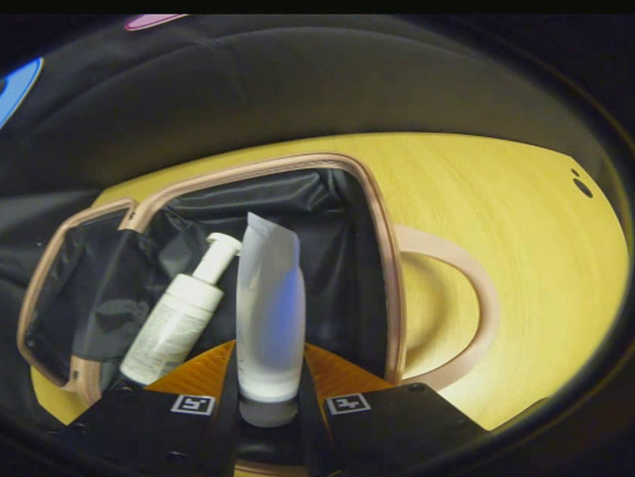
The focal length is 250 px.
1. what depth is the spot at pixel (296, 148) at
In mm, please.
324 millimeters
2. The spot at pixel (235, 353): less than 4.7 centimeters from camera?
no
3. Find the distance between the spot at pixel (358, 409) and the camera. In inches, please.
2.4 inches
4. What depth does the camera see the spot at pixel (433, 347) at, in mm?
159 millimeters
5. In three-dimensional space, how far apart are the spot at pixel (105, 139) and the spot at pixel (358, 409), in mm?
458 millimeters
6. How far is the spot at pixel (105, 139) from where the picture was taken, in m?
0.243 meters
